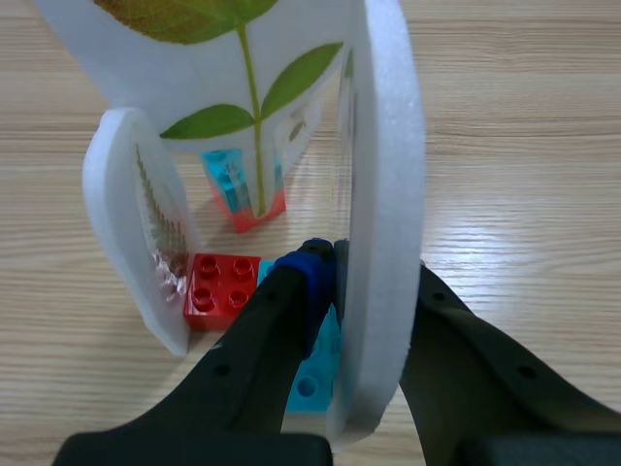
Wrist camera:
Query: Estimate the real-world distance between the point at (x=231, y=365) and the white foam card @ (x=387, y=146). No need to be exact.
Result: Around 60 mm
Query: Depth reading at the white foam card @ (x=387, y=146)? No need to be exact.
Result: Around 60 mm
Query: I'd like the distance from the camera to the point at (x=509, y=30). No need to be exact.
Result: Around 316 mm
Query: Compare the depth of the point at (x=88, y=241) and the point at (x=231, y=365). Which is farther?
Result: The point at (x=88, y=241)
Query: Can you tell how far the point at (x=36, y=388) is from the camera? No need to be exact.
Result: Around 179 mm
